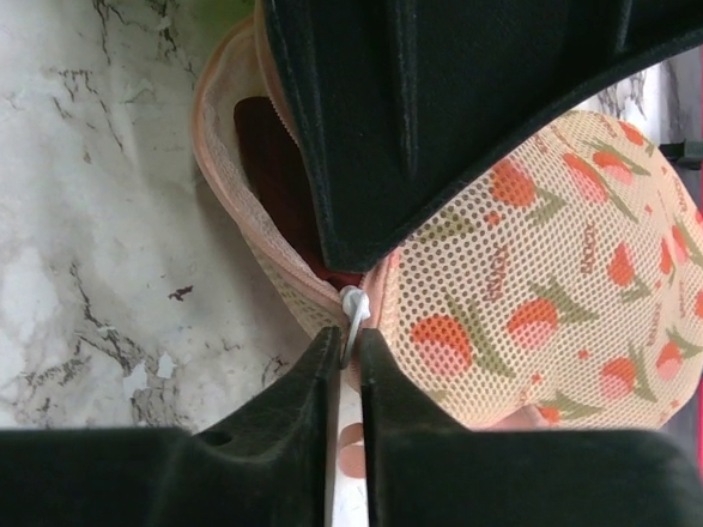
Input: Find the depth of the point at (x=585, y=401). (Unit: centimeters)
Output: 24.0 centimeters.
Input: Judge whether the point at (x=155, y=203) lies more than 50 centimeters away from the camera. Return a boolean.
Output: False
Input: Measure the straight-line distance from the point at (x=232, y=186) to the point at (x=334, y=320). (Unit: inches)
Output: 2.0 inches.
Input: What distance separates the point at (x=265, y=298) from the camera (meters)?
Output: 0.204 meters.
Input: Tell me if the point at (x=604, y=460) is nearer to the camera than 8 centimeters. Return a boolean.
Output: True
